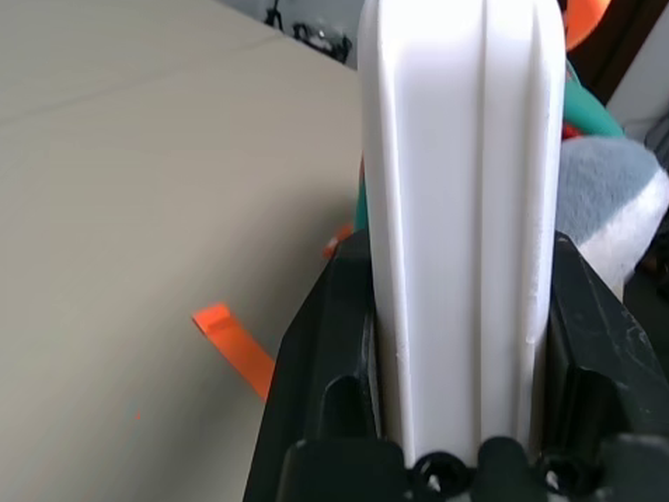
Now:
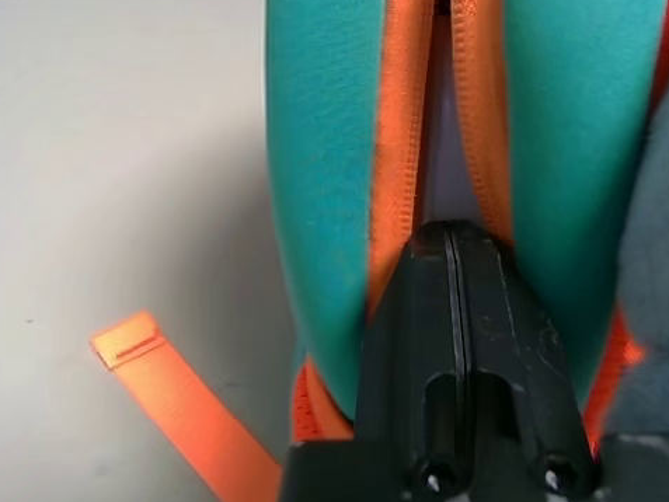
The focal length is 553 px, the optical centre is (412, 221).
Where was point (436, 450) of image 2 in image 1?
on the gripper
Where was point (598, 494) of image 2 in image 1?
on the gripper
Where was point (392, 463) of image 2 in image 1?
on the gripper
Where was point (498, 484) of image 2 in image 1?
on the gripper
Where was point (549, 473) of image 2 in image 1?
on the gripper
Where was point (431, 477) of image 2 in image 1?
on the gripper
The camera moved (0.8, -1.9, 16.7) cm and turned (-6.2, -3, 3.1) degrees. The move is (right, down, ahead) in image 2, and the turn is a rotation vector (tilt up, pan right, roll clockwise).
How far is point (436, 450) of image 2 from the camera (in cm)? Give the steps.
In image 1: it moves with the camera, so can't triangulate
Depth by eye ≈ 6.7 cm
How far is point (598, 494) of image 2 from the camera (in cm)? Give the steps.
In image 1: it moves with the camera, so can't triangulate
Depth by eye ≈ 6.0 cm
